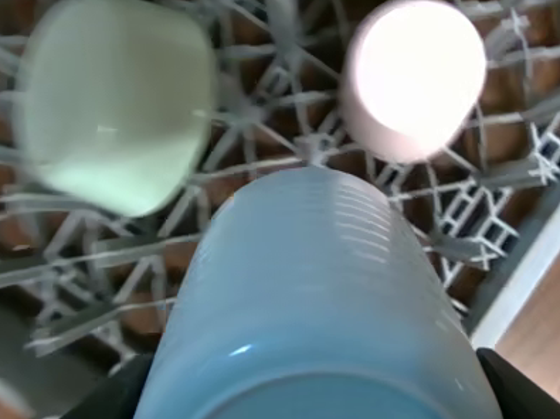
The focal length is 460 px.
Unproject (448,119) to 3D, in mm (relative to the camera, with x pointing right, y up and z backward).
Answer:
(76, 40, -202)

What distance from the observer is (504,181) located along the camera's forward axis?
0.918ft

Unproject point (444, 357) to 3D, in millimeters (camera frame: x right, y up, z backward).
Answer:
(26, -23, -69)

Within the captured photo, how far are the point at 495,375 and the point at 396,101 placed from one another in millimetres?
142

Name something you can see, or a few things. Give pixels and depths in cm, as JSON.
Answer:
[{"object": "mint-white bowl", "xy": [119, 98], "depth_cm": 20.9}, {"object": "grey dishwasher rack", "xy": [535, 171], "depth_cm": 27.9}, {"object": "pink-white cup", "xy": [414, 75], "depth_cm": 19.4}, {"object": "blue cup", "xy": [318, 323], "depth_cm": 6.8}]

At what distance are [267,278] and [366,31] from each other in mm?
149

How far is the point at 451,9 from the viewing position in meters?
0.188

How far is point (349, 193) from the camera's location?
0.119 m

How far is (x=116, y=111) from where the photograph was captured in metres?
0.210

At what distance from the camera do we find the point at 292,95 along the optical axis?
0.296 m

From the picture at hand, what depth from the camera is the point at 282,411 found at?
6.7 centimetres

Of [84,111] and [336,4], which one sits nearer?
[84,111]

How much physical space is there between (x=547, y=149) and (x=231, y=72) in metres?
0.214

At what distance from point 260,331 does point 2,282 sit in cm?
31.0

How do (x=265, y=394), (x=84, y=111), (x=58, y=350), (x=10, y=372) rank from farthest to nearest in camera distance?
(x=58, y=350) > (x=10, y=372) > (x=84, y=111) > (x=265, y=394)

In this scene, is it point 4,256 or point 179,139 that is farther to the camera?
point 4,256

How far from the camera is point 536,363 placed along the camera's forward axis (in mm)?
306

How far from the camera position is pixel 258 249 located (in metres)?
0.091
